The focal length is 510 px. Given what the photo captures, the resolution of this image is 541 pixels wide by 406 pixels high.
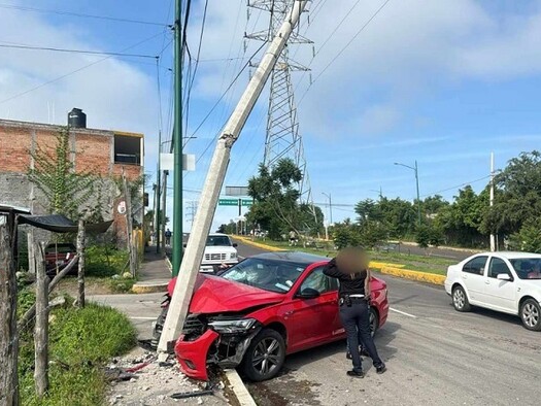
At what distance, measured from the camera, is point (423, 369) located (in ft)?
22.2

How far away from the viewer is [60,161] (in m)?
20.6

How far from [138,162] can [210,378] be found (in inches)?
1459

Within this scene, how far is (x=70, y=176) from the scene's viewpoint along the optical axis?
21.0m

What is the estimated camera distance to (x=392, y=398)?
5.65m

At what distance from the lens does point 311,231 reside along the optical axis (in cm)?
4692

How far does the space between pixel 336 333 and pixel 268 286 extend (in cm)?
129

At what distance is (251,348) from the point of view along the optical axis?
6.19 metres

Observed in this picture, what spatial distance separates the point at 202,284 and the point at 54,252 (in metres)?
11.8

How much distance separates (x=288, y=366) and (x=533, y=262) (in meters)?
6.51

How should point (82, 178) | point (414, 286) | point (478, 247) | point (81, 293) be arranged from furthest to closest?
point (478, 247) > point (82, 178) > point (414, 286) > point (81, 293)

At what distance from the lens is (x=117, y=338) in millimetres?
7604

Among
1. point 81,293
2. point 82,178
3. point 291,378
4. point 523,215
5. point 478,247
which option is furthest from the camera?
point 478,247

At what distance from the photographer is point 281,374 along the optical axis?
6616 millimetres

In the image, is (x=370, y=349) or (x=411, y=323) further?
(x=411, y=323)

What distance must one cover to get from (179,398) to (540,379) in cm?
440

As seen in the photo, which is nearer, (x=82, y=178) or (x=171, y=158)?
(x=171, y=158)

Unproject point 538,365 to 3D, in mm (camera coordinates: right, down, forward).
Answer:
(3733, 2264, 6897)

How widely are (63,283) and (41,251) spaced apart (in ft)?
36.0

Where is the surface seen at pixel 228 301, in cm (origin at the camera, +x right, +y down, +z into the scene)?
(-53, 124, 645)

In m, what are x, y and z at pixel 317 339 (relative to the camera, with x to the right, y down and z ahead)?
(0.67, 1.94, 7.20)

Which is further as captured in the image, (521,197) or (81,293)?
(521,197)

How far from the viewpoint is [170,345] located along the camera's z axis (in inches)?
271
